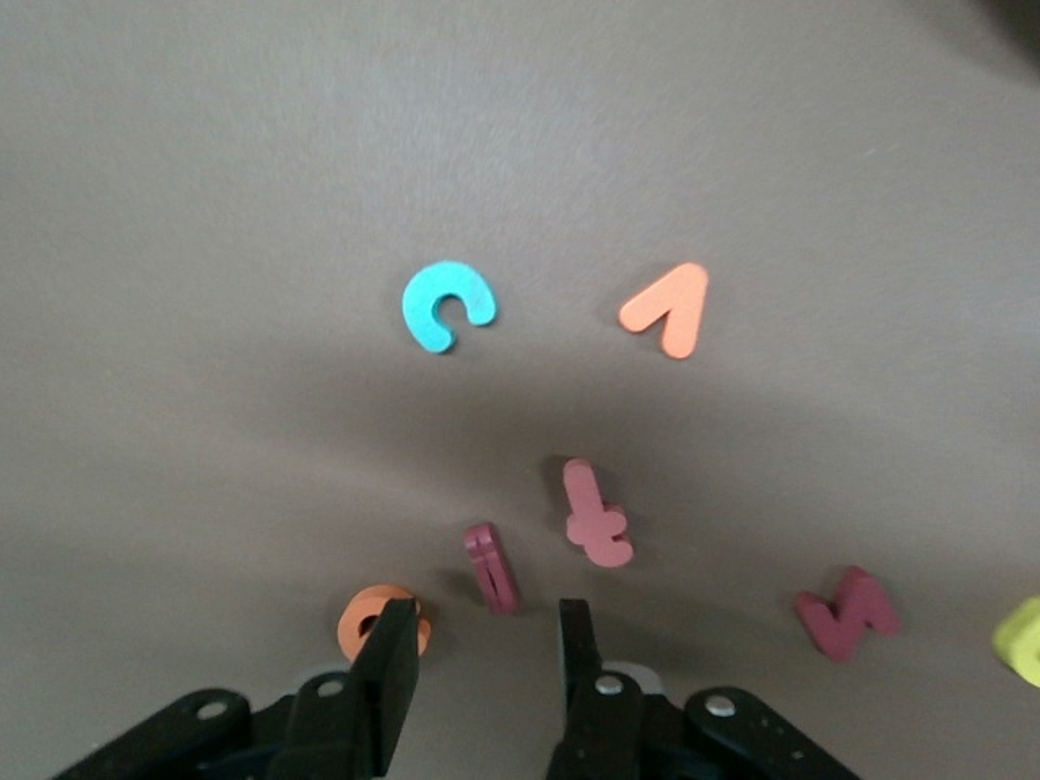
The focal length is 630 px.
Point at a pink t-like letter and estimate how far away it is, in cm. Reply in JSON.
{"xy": [597, 514], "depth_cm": 18.2}
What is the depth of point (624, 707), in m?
0.109
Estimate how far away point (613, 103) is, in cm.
16.8
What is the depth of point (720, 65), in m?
0.166
